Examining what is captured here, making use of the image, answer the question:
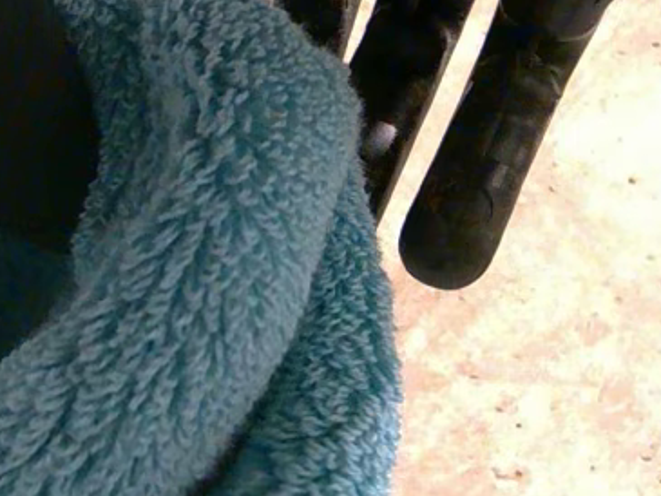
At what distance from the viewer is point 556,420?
67.3 centimetres

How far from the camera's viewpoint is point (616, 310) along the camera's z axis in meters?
0.712

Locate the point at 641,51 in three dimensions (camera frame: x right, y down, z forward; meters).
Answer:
(0.334, -0.213, 0.834)

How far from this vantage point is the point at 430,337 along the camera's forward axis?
71.7 cm

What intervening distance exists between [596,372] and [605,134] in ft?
0.846

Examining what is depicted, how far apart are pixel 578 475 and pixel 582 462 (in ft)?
0.039

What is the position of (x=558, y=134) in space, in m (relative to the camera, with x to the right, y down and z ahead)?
(0.238, -0.119, 0.799)

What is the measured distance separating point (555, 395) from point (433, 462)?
127 mm

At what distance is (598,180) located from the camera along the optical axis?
77.2 centimetres

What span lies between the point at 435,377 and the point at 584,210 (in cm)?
23.0

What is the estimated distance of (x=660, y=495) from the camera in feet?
2.099

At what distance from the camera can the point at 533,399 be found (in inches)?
26.89

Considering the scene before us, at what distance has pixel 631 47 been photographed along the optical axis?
83.8 cm

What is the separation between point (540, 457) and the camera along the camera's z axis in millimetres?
660

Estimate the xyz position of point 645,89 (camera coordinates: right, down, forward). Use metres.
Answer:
(0.330, -0.168, 0.813)

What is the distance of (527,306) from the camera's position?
2.367 feet
